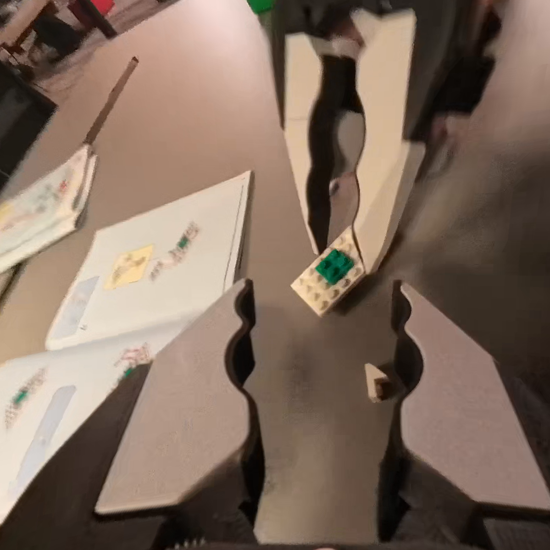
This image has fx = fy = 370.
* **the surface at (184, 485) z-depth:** 0.064 metres
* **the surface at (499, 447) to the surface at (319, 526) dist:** 0.108 metres
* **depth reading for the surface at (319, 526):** 0.140 metres
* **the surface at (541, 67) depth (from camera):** 0.215 metres
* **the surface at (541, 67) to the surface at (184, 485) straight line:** 0.280 metres
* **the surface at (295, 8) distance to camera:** 0.180 metres
